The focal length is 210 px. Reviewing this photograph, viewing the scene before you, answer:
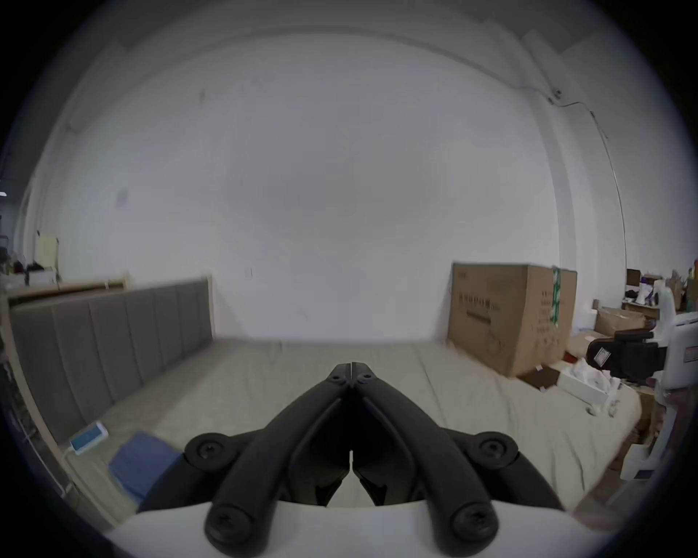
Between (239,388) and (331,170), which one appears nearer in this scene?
(239,388)

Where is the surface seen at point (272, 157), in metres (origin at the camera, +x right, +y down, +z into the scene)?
(-0.474, -0.763, 1.084)

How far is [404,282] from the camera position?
3.968ft

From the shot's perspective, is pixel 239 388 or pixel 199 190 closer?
pixel 239 388

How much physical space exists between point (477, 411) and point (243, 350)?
42.26 inches

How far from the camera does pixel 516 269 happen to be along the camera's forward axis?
698mm

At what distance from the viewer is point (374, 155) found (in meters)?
1.137

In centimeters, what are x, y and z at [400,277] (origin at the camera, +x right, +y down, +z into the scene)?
(30.4, -1.5, 120.5)

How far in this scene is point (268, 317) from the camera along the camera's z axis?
115.0 centimetres

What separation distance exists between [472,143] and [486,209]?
0.541 meters

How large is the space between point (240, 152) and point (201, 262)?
0.757 metres

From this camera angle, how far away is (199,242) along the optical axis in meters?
1.078

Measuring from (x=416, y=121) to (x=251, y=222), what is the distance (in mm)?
1319

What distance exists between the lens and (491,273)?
2.845 ft

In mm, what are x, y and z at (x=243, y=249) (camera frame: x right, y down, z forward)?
(-621, -180, 1112)

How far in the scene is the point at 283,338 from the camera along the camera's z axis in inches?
45.83

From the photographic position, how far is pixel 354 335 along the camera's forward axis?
1200 millimetres

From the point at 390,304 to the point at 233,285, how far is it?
0.949 metres

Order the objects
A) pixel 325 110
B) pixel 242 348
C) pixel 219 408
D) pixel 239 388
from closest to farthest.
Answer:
pixel 219 408, pixel 239 388, pixel 242 348, pixel 325 110

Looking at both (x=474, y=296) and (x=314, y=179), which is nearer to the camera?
(x=474, y=296)

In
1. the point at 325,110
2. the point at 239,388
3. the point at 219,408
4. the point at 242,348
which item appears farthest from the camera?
the point at 325,110

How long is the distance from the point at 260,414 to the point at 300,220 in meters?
0.978

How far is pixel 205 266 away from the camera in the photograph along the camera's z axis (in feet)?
3.585
